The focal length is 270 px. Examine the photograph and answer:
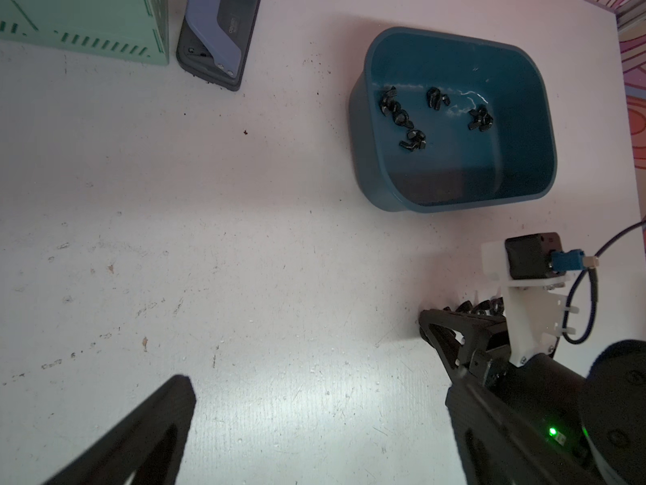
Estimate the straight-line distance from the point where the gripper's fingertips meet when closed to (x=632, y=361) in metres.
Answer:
0.163

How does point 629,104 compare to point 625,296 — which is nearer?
point 625,296

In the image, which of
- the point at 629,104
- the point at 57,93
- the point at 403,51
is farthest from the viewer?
the point at 629,104

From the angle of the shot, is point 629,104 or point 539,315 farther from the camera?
point 629,104

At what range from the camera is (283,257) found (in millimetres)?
264

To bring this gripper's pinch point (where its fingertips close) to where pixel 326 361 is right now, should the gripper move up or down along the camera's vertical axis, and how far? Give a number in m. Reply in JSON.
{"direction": "down", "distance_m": 0.062}

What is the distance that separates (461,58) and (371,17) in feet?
0.379

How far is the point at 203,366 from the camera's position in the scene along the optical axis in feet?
0.767

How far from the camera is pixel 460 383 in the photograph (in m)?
0.090

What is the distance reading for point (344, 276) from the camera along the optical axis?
28.6 cm

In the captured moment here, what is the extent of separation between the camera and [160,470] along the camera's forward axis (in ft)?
0.265

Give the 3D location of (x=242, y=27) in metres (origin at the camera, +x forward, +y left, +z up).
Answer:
(0.255, 0.077, 0.193)

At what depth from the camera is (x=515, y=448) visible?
0.217 feet

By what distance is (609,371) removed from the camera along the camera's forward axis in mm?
144

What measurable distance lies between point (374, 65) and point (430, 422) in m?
0.367

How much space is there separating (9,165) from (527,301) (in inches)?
16.18

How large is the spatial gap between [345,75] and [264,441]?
1.172ft

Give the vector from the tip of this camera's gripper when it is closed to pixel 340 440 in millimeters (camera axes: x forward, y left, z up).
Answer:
(176, -18, -134)

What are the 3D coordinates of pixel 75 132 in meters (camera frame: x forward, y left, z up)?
(0.212, 0.198, 0.083)

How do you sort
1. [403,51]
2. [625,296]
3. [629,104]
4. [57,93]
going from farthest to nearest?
1. [629,104]
2. [625,296]
3. [403,51]
4. [57,93]

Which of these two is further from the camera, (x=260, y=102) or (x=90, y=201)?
(x=260, y=102)

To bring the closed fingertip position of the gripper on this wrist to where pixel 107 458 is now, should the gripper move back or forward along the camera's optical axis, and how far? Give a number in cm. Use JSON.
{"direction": "back", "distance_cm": 3.5}

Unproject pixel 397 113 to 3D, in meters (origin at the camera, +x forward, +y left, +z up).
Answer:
(0.312, -0.086, 0.140)

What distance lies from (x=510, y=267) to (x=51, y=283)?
0.358 meters

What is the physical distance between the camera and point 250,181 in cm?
25.8

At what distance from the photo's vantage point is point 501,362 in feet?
0.726

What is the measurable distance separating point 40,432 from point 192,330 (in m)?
0.114
